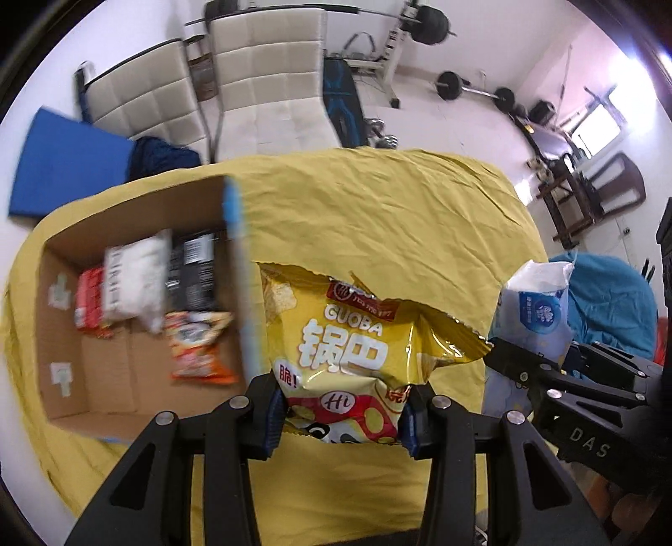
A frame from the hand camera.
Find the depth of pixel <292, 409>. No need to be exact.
8cm
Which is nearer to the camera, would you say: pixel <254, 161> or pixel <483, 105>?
pixel <254, 161>
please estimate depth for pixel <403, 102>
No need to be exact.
156cm
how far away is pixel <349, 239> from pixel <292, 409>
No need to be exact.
29cm
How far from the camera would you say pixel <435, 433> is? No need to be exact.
7cm
